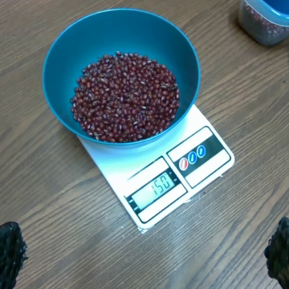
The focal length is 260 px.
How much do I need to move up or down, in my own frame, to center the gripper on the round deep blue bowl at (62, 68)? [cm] Offset is 1.9 cm up.
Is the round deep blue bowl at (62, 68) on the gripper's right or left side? left
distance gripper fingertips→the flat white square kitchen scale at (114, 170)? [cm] It measures 23.1 cm.
